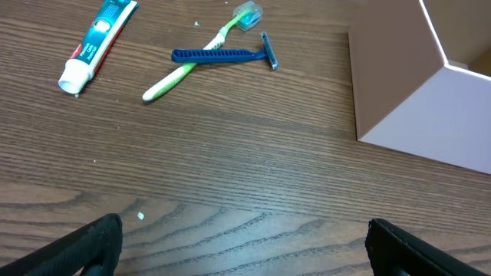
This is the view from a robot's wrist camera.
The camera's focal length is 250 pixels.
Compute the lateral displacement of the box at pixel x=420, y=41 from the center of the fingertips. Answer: 5.5 inches to the right.
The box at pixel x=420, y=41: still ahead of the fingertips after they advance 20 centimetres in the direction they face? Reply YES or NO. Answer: NO
